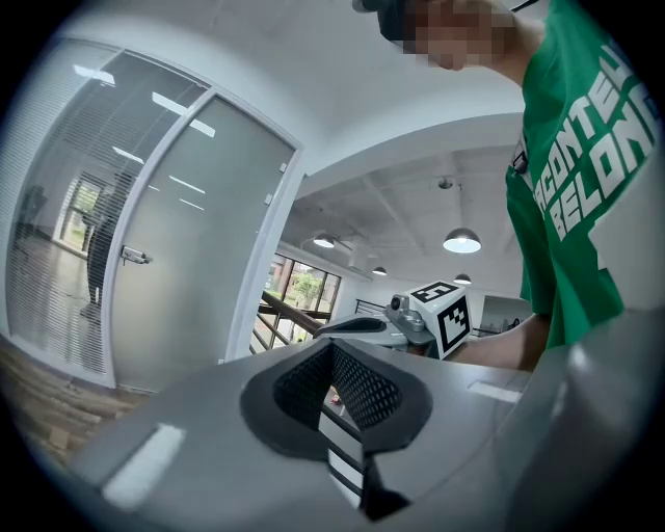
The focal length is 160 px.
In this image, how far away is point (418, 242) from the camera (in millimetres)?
4473

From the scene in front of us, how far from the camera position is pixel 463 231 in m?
1.658

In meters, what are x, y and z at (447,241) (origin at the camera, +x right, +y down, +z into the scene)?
(1.521, -0.278, 1.820)

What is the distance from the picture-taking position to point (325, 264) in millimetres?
5221

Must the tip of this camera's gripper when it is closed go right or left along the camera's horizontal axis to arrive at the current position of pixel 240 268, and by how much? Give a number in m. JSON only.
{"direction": "left", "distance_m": 0.717}

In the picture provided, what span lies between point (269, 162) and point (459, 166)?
282.7 cm

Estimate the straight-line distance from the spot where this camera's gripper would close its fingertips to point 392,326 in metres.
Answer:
0.096

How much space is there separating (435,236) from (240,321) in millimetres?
4792

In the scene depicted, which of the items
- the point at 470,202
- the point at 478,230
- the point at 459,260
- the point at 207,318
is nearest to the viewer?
the point at 207,318

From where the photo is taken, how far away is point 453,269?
4.308m

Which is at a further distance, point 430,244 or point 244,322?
point 430,244

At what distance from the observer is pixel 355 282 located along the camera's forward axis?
6.393 metres

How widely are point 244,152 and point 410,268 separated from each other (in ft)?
18.296

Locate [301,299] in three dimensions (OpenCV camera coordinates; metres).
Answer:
(-1.094, 1.296, 5.275)

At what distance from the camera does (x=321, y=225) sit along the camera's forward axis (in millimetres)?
4523

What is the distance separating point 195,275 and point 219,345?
57.4cm

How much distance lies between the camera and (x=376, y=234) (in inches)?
184.23

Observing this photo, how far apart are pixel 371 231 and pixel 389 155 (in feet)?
11.961

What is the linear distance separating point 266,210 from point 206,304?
866 mm

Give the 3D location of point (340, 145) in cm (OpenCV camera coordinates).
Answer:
(6.3, -108.5, 126.2)

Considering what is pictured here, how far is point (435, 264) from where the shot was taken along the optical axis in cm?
472.0

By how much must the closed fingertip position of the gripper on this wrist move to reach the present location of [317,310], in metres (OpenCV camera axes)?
(-0.606, 1.733, 5.569)

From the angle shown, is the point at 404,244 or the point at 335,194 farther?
the point at 404,244

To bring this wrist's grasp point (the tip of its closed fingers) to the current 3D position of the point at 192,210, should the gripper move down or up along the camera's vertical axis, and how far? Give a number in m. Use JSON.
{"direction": "up", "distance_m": 0.406}

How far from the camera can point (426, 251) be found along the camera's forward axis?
4994 mm

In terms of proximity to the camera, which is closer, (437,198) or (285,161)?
(285,161)

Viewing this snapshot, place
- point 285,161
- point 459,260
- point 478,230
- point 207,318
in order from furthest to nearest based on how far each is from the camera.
point 459,260
point 478,230
point 285,161
point 207,318
